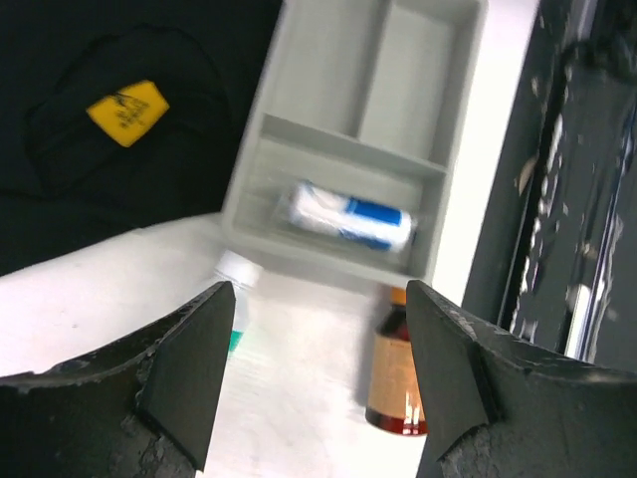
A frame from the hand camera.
- Tell me the gap between the fingertips and the bottle @ (394, 410). Round it. Tell me briefly.
- About 14 cm straight-line.
- Tell me the gap between the fingertips and the yellow tag @ (126, 114). Round it. Tell me briefly.
- About 19 cm straight-line.
- Tell me the gap between the fingertips and the shallow grey divided tray @ (379, 55). Round it. Tell me briefly.
- About 23 cm straight-line.
- Tell me the gap between the fingertips and the black cloth @ (76, 189). Round it. Tell me briefly.
- About 21 cm straight-line.
